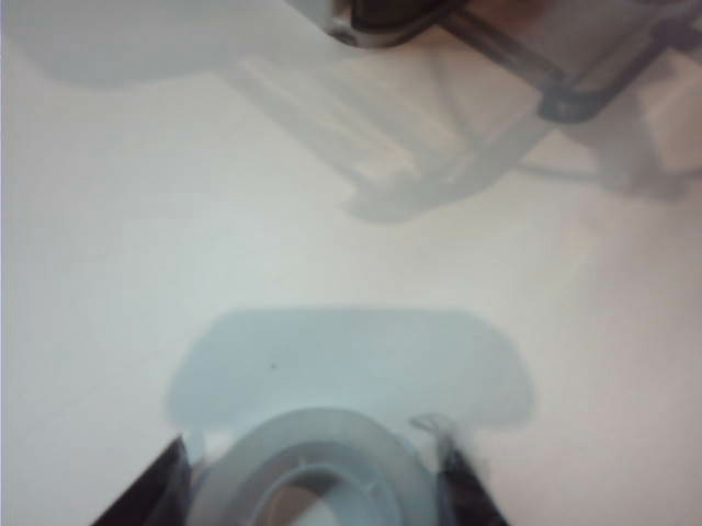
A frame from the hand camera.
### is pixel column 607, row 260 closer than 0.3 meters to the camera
yes

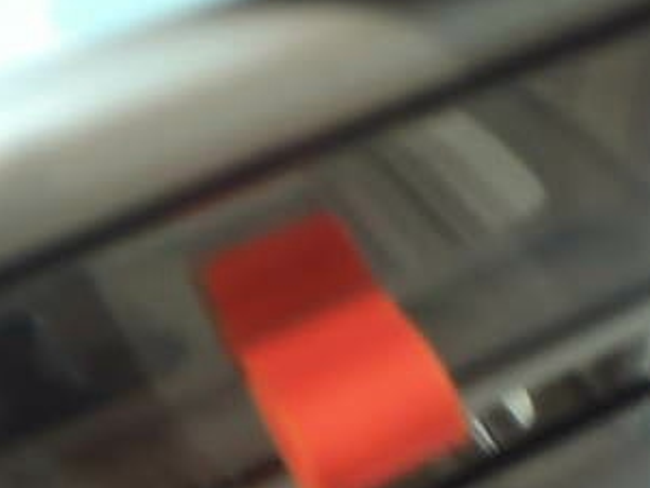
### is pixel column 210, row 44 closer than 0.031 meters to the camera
no

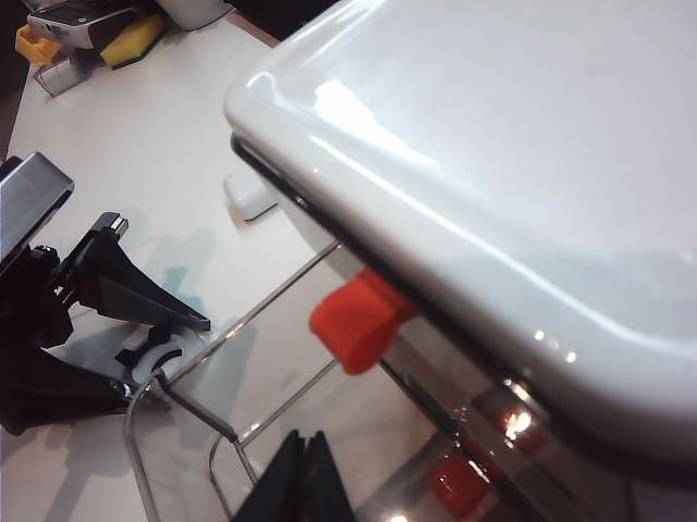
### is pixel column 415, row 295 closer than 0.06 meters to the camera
no

